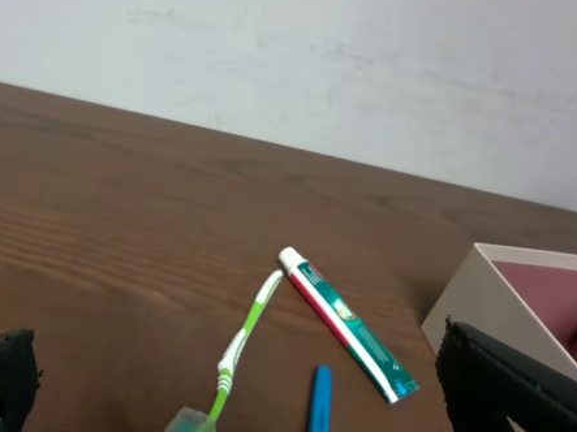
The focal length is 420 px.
Question: In the end effector's frame, what displacement reaches the toothpaste tube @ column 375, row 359?
Answer: right 10.3 cm, down 16.1 cm, forward 14.7 cm

Question: How far past the fingertips, in the pointing direction, is the toothbrush?
Answer: 13.0 cm

Question: Vertically, in the gripper's view, how far is the toothbrush from the jaws' center line?
Answer: down 14.8 cm

